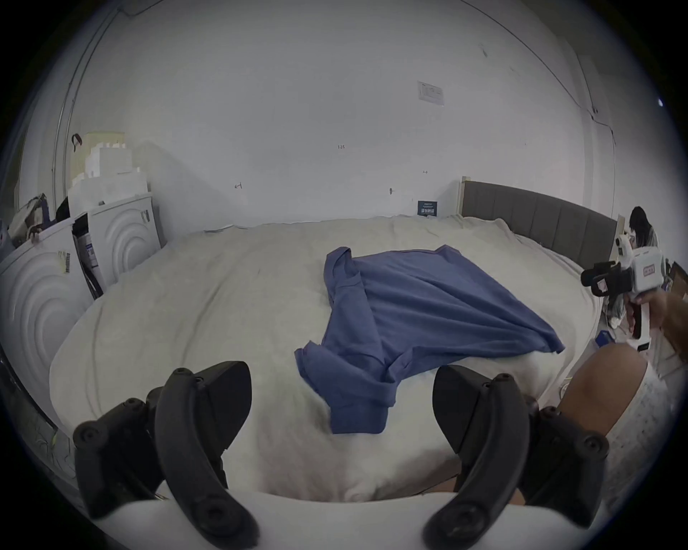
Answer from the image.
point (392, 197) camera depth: 50.8in
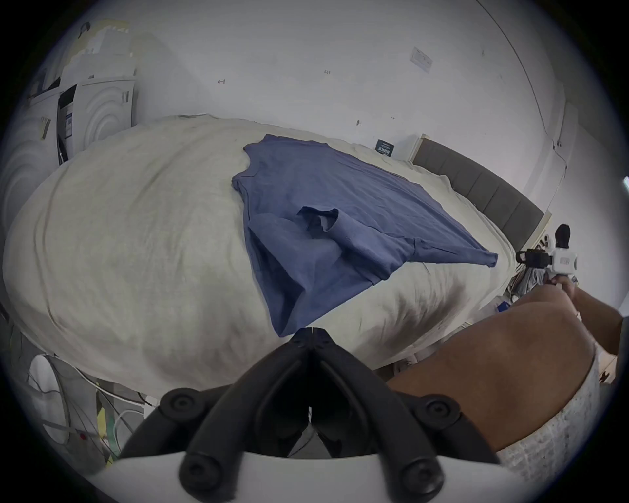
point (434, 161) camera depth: 44.0in
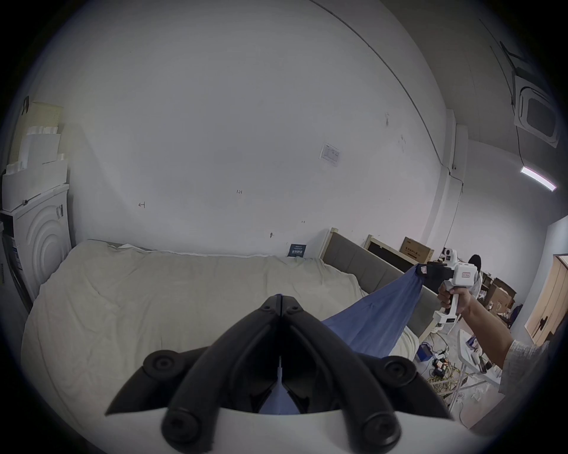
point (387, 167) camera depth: 70.5in
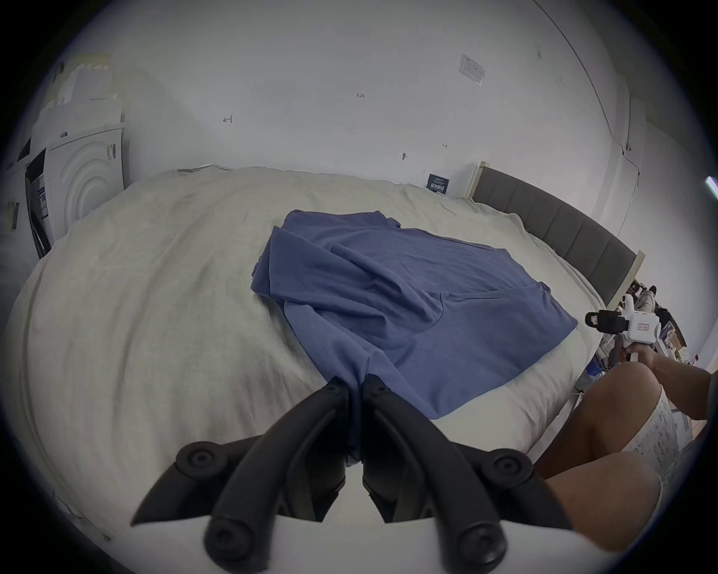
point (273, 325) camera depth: 7.8in
